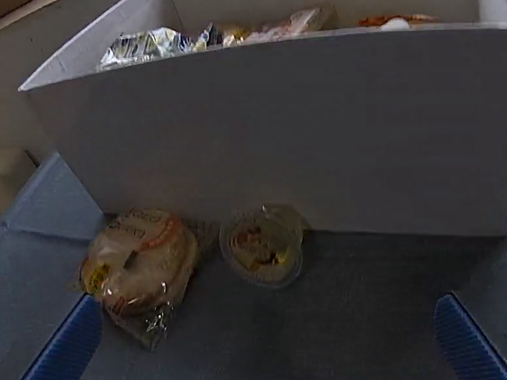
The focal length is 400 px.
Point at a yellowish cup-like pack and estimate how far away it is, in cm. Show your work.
Pixel: (264, 246)
Edges: (220, 245), (303, 248)
Apparent span = √((303 − 220)² + (248 − 245)²) = 83 px
Physical span ≈ 4.4 cm
Depth = focal length × physical span / apparent span = 400 × 4.4 / 83 = 21.2 cm
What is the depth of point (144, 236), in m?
0.237
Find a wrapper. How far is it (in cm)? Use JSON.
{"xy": [140, 262], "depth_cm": 22.5}
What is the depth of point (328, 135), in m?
0.175
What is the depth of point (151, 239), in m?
0.234
